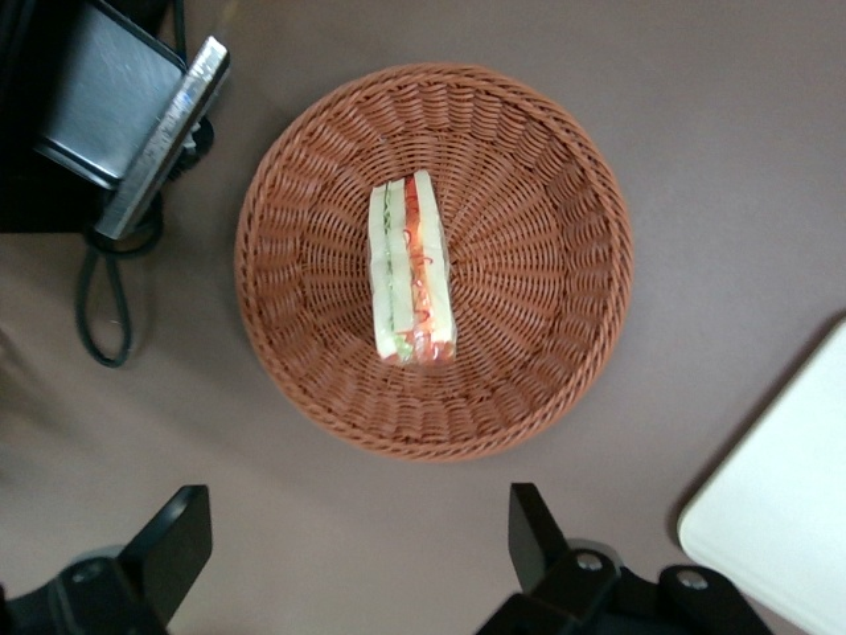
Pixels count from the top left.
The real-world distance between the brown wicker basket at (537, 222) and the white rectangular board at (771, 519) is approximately thirty-four centimetres.
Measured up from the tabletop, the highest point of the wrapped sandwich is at thirteen centimetres.
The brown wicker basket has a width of twenty-nine centimetres.
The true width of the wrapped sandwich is five centimetres.
